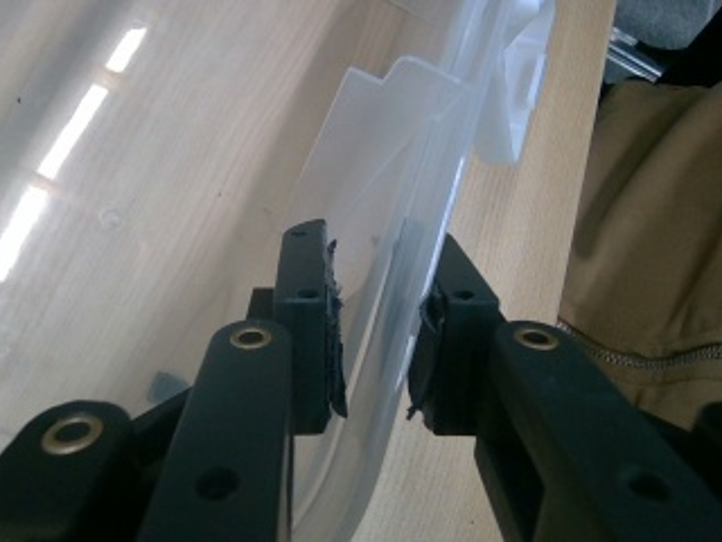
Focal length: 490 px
Q: What's the camera depth reading for the spot at pixel (420, 181) in cm?
A: 8.4 cm.
Q: Could you work out the distance between the spot at pixel (420, 181) and the spot at pixel (691, 376) in cm?
A: 16.9 cm.
Q: Depth comparison between the spot at pixel (420, 177) and the spot at pixel (14, 366): which is farther?
A: The spot at pixel (14, 366).
Q: How far is the spot at pixel (477, 315) located from the spot at pixel (420, 177) in cm?
A: 2.6 cm.
Q: what depth is the spot at pixel (504, 258) at
Answer in cm.
A: 20.3 cm.
Q: Could you tell me how far apart the spot at pixel (14, 366) and the spot at pixel (486, 220) really are in cm?
A: 17.6 cm.
